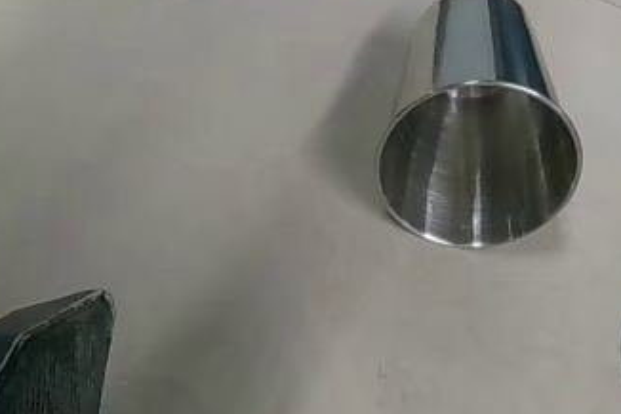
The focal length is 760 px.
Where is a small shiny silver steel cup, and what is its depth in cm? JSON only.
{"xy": [482, 145], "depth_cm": 25.8}
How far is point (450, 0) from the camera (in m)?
0.264
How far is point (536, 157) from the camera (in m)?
0.239
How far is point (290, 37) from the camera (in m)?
0.286
